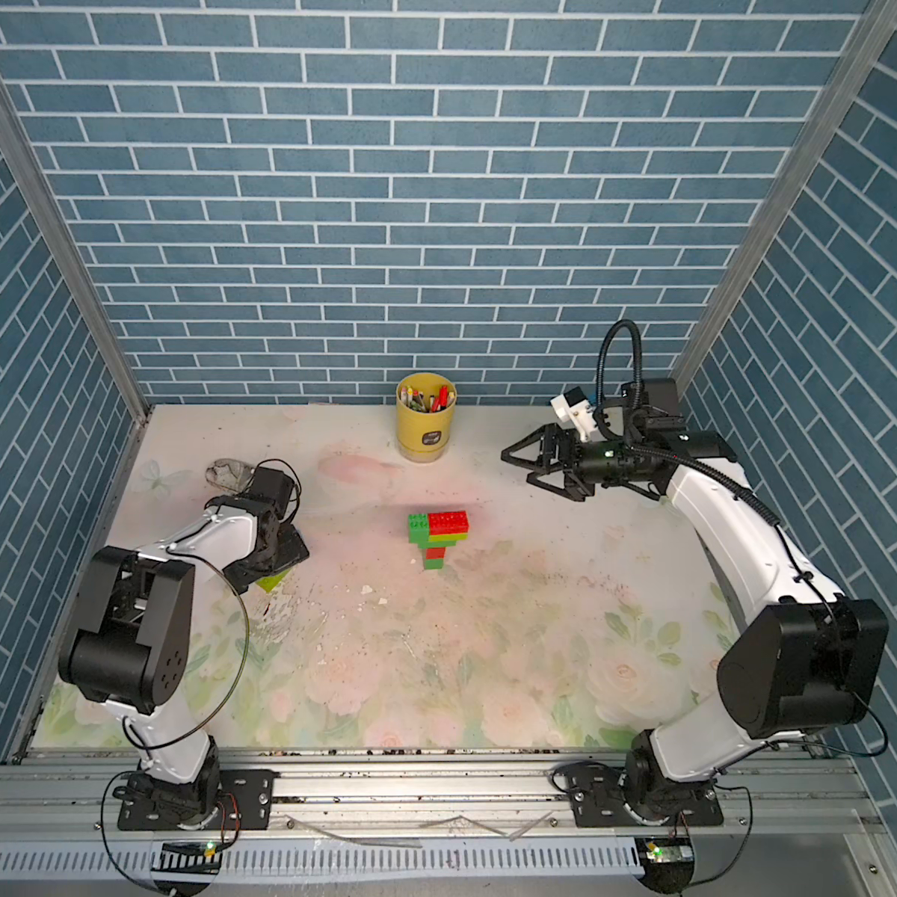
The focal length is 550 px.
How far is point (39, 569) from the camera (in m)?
0.905
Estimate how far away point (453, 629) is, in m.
0.920
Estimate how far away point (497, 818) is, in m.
0.745
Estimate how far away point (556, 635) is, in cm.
91.2
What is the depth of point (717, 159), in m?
0.872
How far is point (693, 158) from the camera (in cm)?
86.5
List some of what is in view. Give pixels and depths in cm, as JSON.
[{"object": "aluminium base rail", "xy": [11, 797], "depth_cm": 76.5}]
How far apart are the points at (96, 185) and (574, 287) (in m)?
0.851
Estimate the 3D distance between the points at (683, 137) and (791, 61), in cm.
14.6
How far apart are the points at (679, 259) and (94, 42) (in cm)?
98.7
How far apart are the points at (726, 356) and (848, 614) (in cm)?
75.4
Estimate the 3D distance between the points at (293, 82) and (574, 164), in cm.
44.5
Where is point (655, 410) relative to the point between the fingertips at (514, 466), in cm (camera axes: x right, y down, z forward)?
13.6, -6.9, -14.4
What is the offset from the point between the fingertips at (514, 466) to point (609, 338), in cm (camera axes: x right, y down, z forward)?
11.3, -17.3, -6.4
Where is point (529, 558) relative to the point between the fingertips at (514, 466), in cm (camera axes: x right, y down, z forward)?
7.2, 17.1, 18.5
